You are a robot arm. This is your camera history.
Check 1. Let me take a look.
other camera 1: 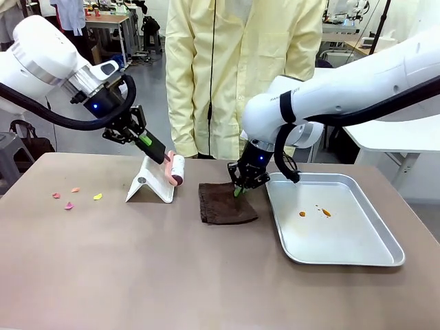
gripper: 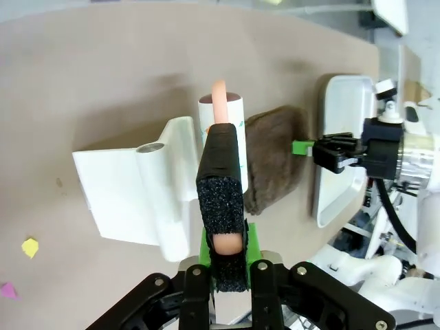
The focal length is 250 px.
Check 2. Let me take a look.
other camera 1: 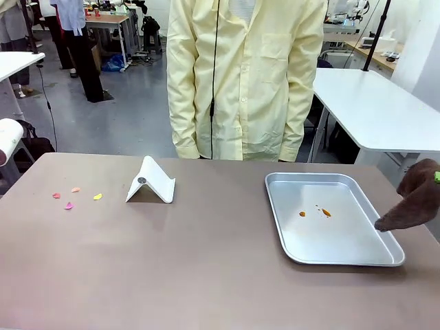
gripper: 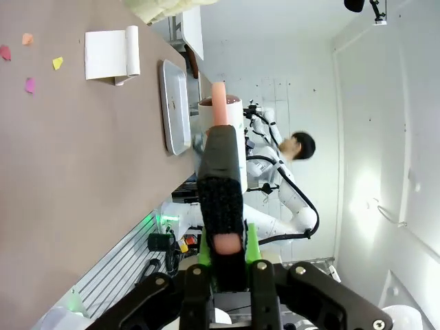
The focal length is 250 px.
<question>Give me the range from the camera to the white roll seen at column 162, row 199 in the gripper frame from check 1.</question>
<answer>The white roll seen at column 162, row 199 in the gripper frame from check 1 sits about 0.194 m away.</answer>
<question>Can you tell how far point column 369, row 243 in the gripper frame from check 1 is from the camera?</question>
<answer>2.050 m or so.</answer>
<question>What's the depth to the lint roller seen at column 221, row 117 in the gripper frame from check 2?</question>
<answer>Around 0.158 m.</answer>
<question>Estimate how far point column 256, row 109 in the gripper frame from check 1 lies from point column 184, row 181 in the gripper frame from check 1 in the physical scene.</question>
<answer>It comes to 0.178 m.</answer>
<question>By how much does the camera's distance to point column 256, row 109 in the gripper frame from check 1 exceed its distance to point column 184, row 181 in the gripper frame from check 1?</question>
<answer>By about 0.112 m.</answer>
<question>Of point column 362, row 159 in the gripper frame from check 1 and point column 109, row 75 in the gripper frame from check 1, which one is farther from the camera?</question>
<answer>Point column 362, row 159 in the gripper frame from check 1.</answer>
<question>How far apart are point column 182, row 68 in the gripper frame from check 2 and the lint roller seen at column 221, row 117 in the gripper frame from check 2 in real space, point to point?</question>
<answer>1.089 m</answer>
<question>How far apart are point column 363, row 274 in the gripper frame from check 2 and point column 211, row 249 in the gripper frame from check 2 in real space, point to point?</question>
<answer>Best guess: 3.562 m.</answer>
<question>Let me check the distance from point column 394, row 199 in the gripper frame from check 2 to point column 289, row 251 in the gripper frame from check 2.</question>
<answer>It's about 2.618 m.</answer>
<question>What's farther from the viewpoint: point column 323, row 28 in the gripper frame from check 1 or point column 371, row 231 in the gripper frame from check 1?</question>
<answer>I'd go with point column 371, row 231 in the gripper frame from check 1.</answer>
